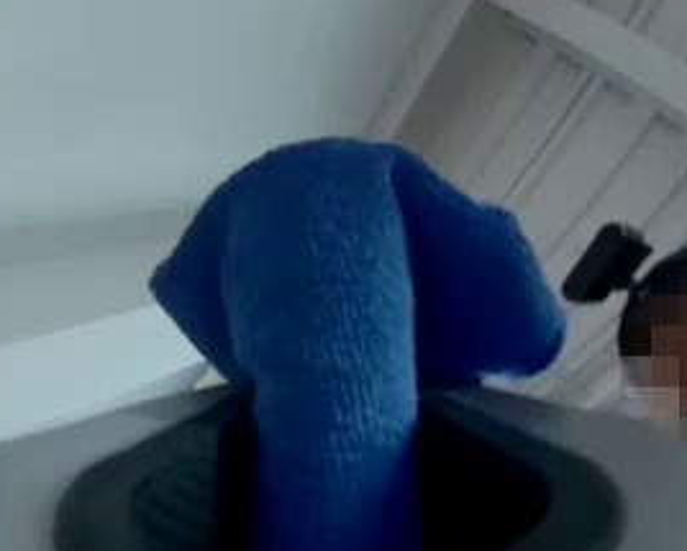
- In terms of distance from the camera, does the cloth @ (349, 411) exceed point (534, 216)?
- no
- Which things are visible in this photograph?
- The photograph shows a piece of blue fabric, parts of the gripper, a partly visible person with a small black device near the head, and a pale wall and ceiling.
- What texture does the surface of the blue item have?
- Soft, fuzzy and finely ribbed
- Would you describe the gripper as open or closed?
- The gripper appears to be closed on the material between its jaws.
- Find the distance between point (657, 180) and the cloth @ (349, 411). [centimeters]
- roughly 186.3 cm
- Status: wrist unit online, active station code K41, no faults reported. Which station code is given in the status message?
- The status message gives the station code as K41.
